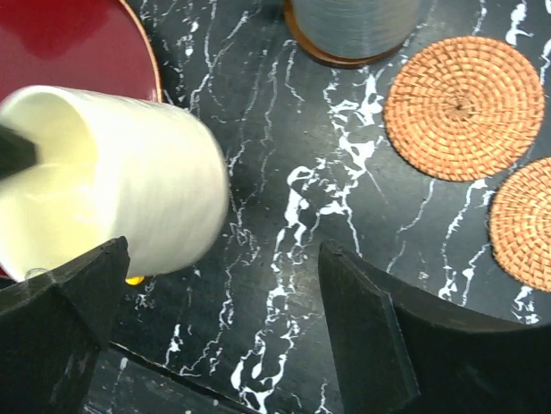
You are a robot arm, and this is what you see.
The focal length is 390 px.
the cream mug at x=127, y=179 is the destination; in depth from the camera, the ribbed grey-white cup goes closer
The ribbed grey-white cup lies, in relation to the bare woven coaster at x=463, y=112, on the left side of it in the image.
Centring the cream mug horizontally in the photo means moving it to the right.
the on-screen vertical direction for getting the bare woven coaster at x=463, y=112 to the cream mug is down
